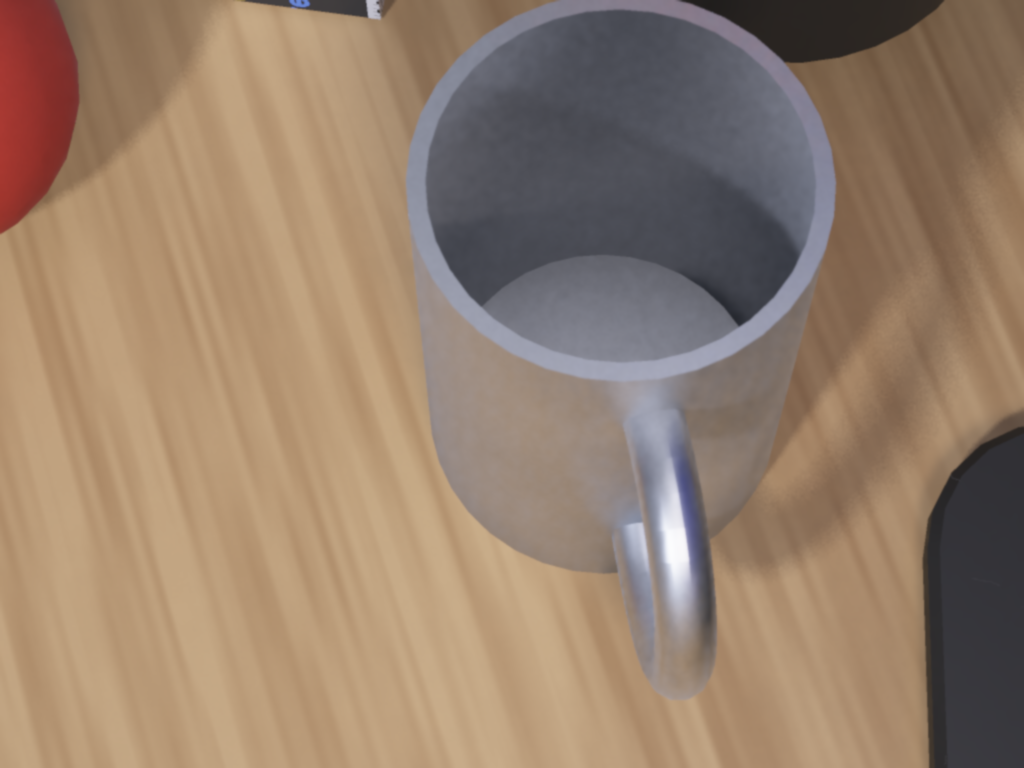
**How far off is pixel (553, 429) from whoever took this picture?
A) 15.5 inches B) 9.4 inches C) 3.4 inches D) 5.7 inches**
A)

**Distance from camera to pixel (980, 462) minus distance to pixel (473, 54): what is it?
A) 1.4 inches B) 2.7 inches**
B)

**Of pixel (16, 209) and pixel (638, 462), which lies nearer to the camera?
A) pixel (16, 209) B) pixel (638, 462)**
B)

**Find out if the mug located at (621, 253) is farther than 30 inches from the camera
A) Yes B) No**
B)

